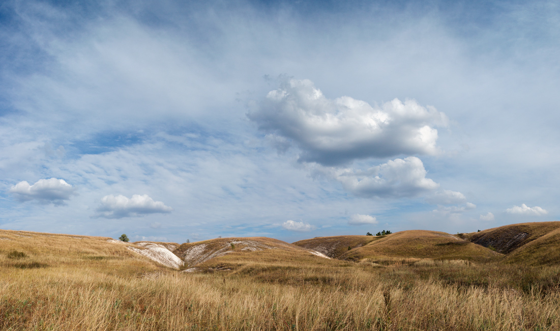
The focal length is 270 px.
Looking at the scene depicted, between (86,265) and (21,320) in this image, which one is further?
(86,265)

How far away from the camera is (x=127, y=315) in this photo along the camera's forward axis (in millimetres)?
6327

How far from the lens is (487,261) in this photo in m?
39.3

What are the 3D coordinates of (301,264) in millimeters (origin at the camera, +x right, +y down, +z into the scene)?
(2708, 12168, 33463)

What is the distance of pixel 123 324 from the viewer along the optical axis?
5570 mm

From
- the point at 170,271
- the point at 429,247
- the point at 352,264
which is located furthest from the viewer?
the point at 429,247

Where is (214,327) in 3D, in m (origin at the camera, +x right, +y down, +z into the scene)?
(-1.37, 3.45, 5.82)

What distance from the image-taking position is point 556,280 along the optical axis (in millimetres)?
12514

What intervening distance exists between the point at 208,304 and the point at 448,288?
9.55 meters

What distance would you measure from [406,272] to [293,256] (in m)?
25.9

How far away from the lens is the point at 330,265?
34.8 metres

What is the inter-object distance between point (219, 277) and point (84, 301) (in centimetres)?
1414

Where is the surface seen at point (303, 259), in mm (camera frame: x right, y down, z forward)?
(3610, 14242, 40835)

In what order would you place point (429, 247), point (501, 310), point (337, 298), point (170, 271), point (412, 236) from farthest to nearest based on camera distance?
point (412, 236)
point (429, 247)
point (170, 271)
point (337, 298)
point (501, 310)

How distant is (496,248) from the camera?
2573 inches

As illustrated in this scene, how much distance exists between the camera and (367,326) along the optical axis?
5.40m

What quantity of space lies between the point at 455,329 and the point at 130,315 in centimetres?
674

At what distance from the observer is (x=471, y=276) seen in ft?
51.9

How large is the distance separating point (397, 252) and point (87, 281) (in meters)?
60.0

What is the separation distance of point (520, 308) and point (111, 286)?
521 inches

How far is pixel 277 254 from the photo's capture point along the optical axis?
152ft

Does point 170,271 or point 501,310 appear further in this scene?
point 170,271
